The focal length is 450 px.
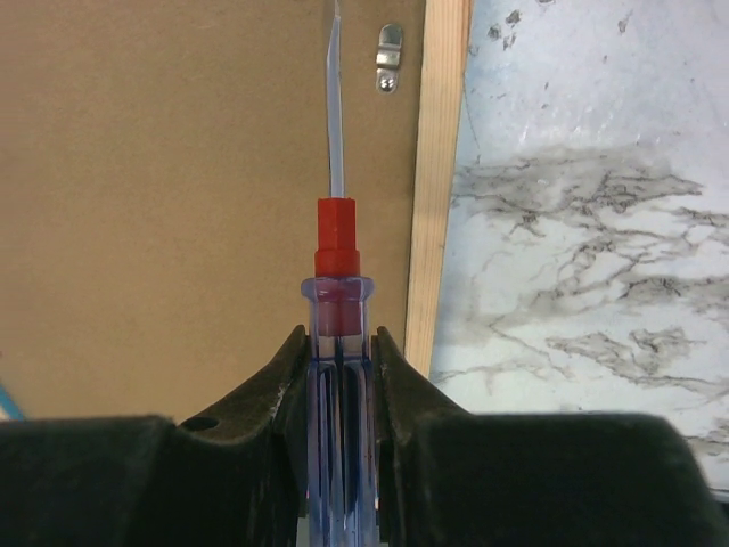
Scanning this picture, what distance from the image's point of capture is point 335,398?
0.374 feet

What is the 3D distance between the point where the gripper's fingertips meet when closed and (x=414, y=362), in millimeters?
119

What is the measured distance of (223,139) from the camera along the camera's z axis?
19.4cm

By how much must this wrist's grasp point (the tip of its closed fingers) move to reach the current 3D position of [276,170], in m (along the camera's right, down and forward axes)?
(-0.035, -0.067, 0.049)

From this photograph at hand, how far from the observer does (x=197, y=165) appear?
0.202 m

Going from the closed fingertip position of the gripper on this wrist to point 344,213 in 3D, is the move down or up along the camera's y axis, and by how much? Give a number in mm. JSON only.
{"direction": "up", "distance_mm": 37}

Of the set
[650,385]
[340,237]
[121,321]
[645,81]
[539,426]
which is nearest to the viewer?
[539,426]

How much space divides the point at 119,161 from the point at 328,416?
0.169 m

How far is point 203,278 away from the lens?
241 millimetres

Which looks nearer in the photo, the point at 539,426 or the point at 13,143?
the point at 539,426

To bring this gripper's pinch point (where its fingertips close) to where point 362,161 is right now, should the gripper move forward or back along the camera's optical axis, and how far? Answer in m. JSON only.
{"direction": "forward", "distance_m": 0.043}

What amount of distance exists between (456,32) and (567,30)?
0.127ft

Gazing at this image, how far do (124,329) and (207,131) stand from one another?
0.499 feet

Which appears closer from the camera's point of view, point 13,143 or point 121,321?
point 13,143

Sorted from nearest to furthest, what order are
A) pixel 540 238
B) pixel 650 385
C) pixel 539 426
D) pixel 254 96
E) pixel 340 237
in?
pixel 539 426 < pixel 340 237 < pixel 254 96 < pixel 540 238 < pixel 650 385

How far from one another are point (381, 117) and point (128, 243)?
0.493 feet

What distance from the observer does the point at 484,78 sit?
6.62 inches

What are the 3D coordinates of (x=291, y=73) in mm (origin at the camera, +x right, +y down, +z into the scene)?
(-31, -81, 176)

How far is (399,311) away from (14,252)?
0.221 meters

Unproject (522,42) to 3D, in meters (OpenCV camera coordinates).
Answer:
(0.055, -0.084, 0.159)

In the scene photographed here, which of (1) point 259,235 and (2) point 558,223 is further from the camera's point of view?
(1) point 259,235

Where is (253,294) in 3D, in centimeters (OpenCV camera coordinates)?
(-6.2, 1.0, 24.3)

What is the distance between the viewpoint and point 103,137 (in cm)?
20.0

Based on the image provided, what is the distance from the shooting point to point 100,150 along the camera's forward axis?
0.204m

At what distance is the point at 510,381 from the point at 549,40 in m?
0.181

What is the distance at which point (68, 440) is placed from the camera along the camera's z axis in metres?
0.032

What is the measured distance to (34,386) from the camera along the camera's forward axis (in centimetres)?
33.3
